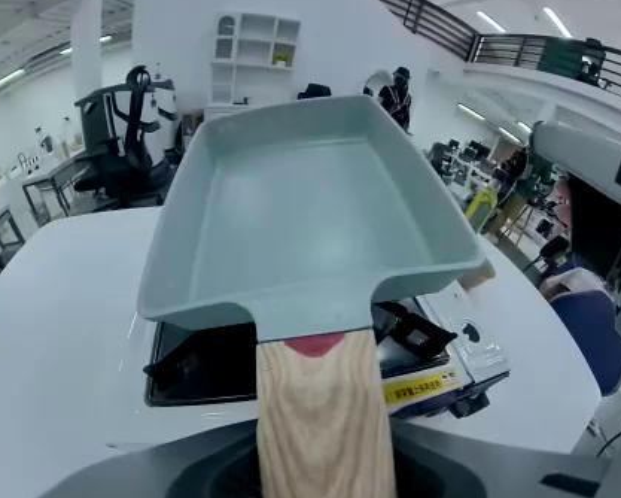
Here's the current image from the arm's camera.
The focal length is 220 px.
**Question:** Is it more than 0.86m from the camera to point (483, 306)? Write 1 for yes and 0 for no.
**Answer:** 0

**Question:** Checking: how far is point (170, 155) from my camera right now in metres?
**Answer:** Approx. 2.468m

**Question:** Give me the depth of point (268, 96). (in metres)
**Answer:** Approx. 2.758m

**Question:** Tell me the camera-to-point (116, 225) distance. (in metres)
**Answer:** Approx. 0.359m

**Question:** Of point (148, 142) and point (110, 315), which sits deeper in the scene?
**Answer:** Point (148, 142)

